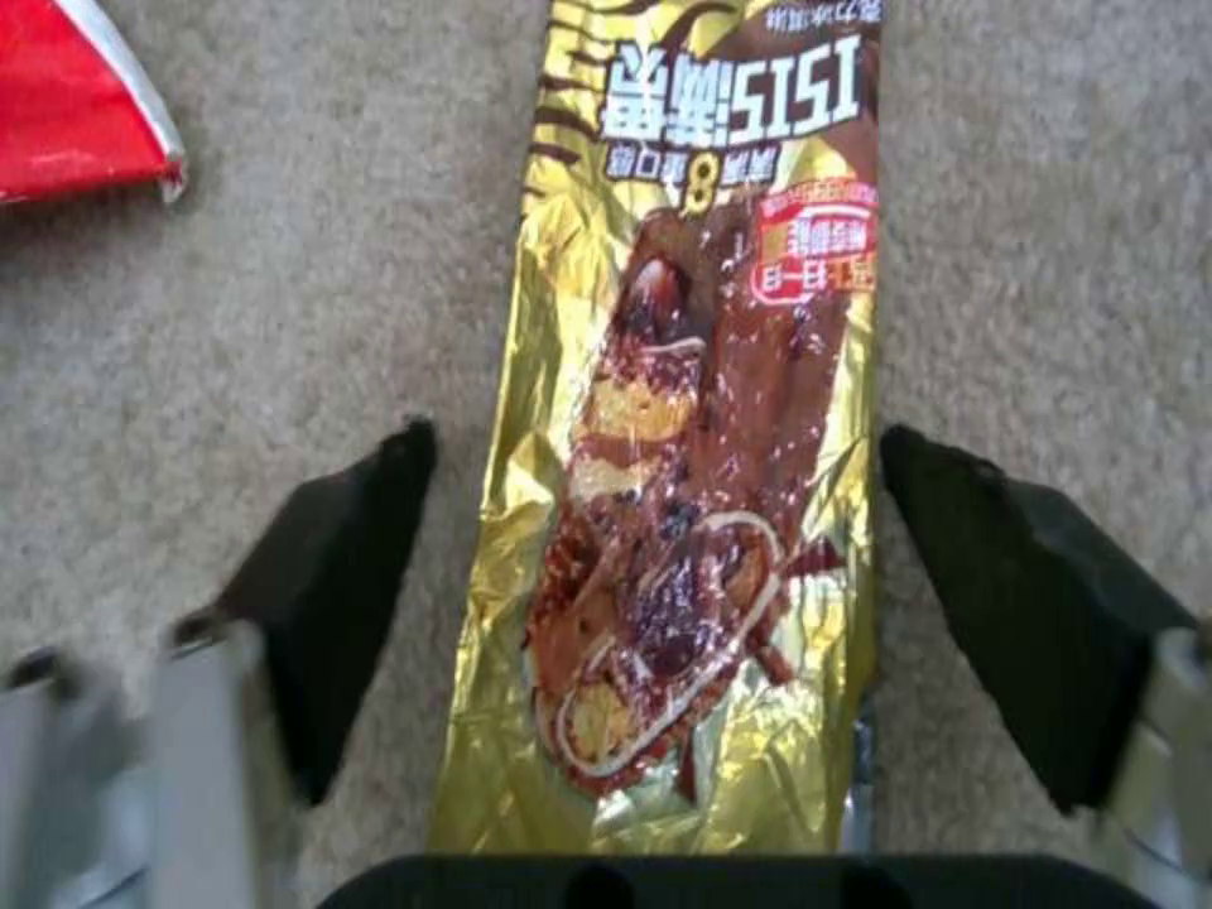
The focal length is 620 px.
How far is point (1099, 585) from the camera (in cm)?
7.9
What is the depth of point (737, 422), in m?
0.116
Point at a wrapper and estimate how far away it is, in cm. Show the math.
Location: (667, 645)
Edges: (499, 403), (870, 457)
Apparent span = √((870 − 499)² + (457 − 403)²) = 375 px
True span ≈ 7.1 cm
Depth = focal length × true span / apparent span = 620 × 7.1 / 375 = 11.7 cm
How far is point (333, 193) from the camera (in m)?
0.152
